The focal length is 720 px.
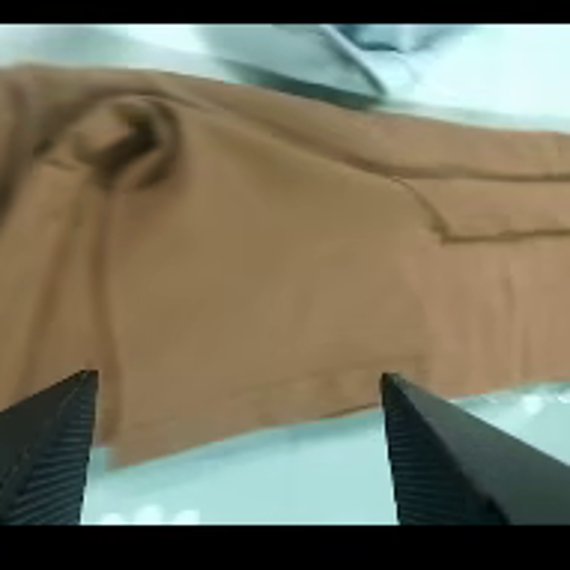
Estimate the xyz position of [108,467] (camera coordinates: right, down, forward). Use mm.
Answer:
(-81, 84, 327)

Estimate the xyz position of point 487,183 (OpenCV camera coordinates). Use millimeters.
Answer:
(124, -62, 445)

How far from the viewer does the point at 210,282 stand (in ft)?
1.15

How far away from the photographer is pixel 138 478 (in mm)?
335

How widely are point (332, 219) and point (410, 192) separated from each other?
0.185 feet

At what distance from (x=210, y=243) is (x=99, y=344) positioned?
0.07m

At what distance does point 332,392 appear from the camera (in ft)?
1.29

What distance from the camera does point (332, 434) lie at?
0.39 meters

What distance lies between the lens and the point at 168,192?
33.4cm

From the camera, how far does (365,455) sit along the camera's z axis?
15.99 inches

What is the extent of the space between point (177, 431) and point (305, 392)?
75 millimetres

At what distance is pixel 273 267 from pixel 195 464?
0.11 m

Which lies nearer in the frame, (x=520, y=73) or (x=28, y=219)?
(x=28, y=219)

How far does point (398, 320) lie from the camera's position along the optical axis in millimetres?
414

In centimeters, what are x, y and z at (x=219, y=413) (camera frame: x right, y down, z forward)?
(-3.3, 6.4, 35.6)

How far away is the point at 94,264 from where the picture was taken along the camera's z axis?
0.32 metres

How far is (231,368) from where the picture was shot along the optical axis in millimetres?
359

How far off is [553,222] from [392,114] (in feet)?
0.49

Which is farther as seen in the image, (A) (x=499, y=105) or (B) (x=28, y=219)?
(A) (x=499, y=105)

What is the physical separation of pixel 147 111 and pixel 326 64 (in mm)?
106
